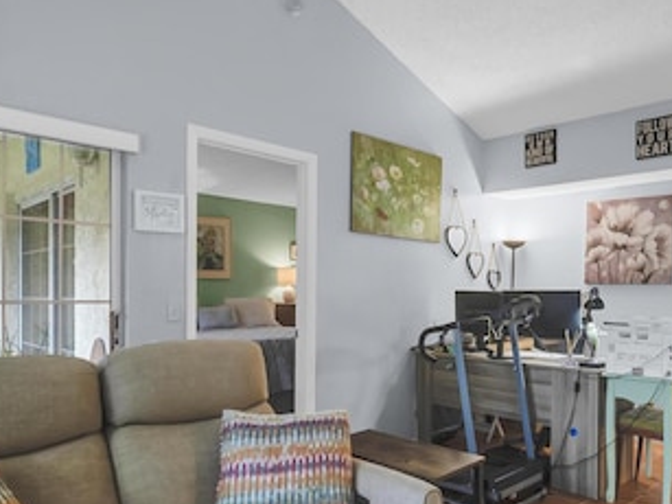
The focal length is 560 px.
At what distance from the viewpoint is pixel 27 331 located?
2666mm

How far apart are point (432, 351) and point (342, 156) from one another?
154 cm

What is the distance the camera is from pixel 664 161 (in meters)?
3.81

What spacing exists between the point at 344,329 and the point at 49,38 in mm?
2206

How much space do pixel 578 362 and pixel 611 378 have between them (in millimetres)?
261

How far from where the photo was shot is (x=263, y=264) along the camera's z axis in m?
7.60

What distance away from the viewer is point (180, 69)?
3.08 meters

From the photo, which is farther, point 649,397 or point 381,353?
point 381,353

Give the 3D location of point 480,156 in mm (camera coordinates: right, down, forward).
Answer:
(1288, -805, 4879)

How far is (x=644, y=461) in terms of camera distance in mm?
3654

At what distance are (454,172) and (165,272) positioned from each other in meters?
2.56

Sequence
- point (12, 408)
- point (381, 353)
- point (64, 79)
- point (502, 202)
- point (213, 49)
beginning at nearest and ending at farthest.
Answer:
point (12, 408) → point (64, 79) → point (213, 49) → point (381, 353) → point (502, 202)

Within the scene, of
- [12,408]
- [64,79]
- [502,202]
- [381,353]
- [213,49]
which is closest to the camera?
[12,408]

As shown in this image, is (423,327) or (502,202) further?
(502,202)

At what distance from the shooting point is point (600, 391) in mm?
3124

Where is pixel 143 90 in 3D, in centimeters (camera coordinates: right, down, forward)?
(-92, -77, 295)

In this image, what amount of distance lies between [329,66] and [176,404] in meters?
2.52

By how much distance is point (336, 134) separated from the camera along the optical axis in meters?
3.74

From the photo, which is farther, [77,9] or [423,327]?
[423,327]

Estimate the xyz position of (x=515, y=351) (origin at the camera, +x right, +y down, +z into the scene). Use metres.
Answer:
(1.08, 0.60, 3.20)

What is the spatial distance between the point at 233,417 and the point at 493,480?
1742mm

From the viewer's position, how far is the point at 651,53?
3474 mm

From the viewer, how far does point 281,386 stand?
4.30 metres
